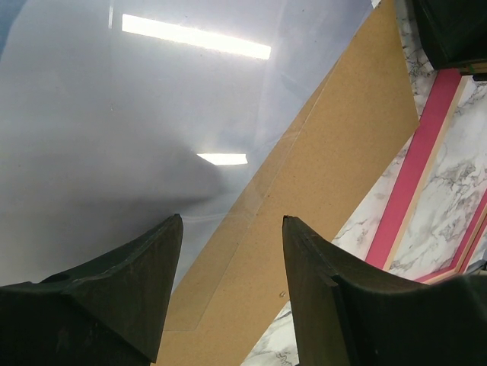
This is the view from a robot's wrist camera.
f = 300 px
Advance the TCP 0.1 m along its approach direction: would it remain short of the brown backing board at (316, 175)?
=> No.
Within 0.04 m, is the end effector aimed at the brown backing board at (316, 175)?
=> No.
